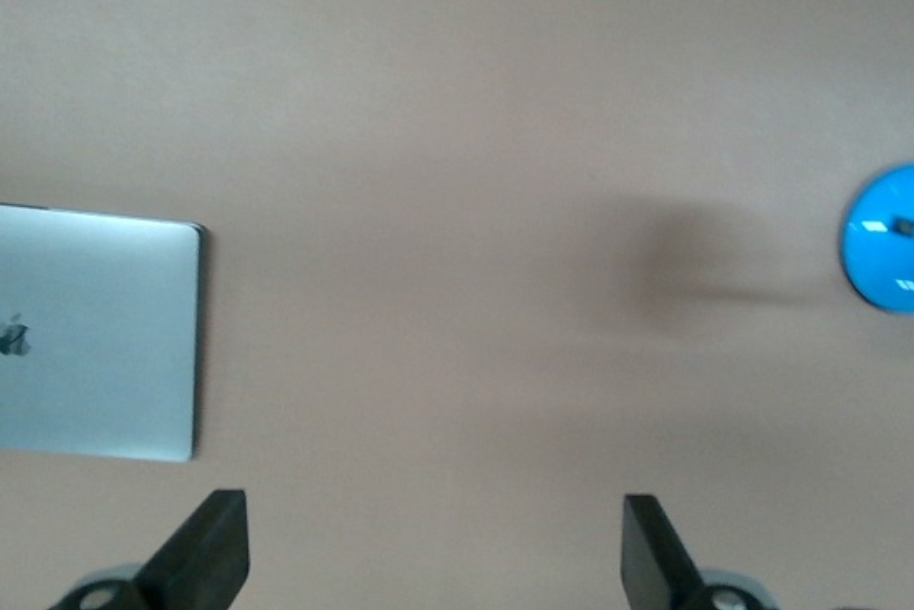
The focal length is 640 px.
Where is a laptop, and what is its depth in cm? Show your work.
Pixel: (72, 305)
Edges: (62, 451), (79, 213)
Size in the image = sqrt((79 - 62)^2 + (451 - 213)^2) = 239 px
True size ≈ 21.1 cm
Distance from the camera = focal length * true size / size in the image = 640 * 21.1 / 239 = 56.5 cm
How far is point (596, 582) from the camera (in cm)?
62.1
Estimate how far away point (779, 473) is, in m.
0.618
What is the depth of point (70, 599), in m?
0.103
